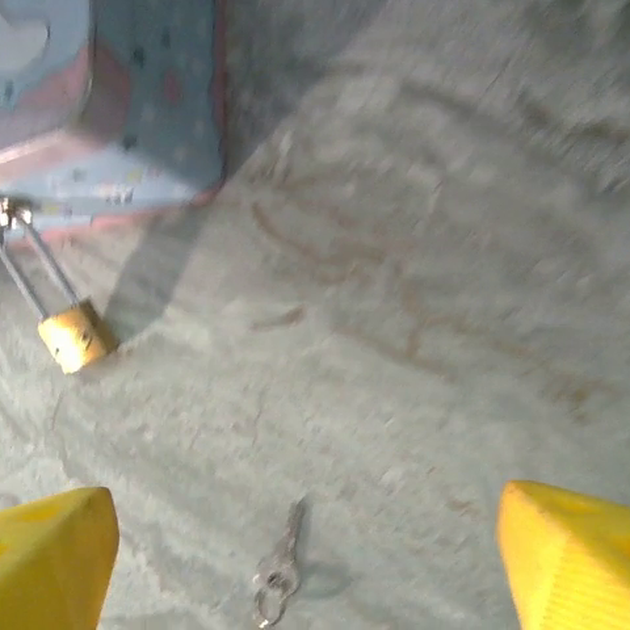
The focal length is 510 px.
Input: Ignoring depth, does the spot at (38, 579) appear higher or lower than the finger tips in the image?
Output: lower
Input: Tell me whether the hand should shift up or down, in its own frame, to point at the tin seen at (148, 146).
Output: up
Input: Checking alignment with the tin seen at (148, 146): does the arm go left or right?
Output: left
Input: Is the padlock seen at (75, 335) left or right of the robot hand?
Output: left
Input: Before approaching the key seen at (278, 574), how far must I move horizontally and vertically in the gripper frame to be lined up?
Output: 0.9 cm left and 9.2 cm down
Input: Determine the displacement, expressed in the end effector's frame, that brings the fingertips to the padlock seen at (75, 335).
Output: 9.9 cm left, 3.1 cm down and 12.9 cm forward
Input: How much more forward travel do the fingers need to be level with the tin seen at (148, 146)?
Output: 12.0 cm
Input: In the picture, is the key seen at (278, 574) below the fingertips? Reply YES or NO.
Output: YES
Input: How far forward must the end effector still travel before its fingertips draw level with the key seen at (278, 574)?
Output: 5.8 cm
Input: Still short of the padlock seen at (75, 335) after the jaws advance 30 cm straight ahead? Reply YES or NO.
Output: NO
